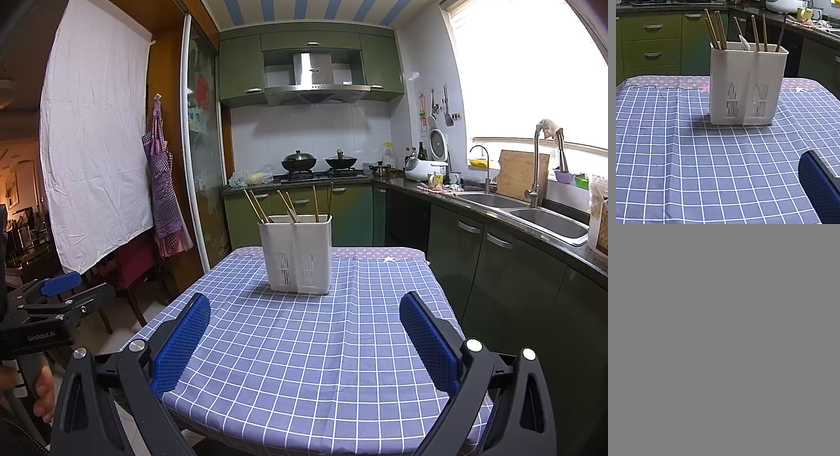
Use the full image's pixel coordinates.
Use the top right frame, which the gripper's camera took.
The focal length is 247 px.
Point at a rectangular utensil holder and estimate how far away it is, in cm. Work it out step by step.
Location: (746, 84)
Opposite edges: (710, 82), (781, 85)
Size in the image = sqrt((781 - 710)^2 + (85 - 82)^2) = 71 px
Actual size: about 14.0 cm
Distance = focal length * actual size / size in the image = 247 * 14.0 / 71 = 48.7 cm
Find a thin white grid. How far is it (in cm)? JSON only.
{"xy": [719, 183], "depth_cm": 35.0}
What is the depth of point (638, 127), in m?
0.483
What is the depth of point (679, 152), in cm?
41.6
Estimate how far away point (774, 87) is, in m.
0.466
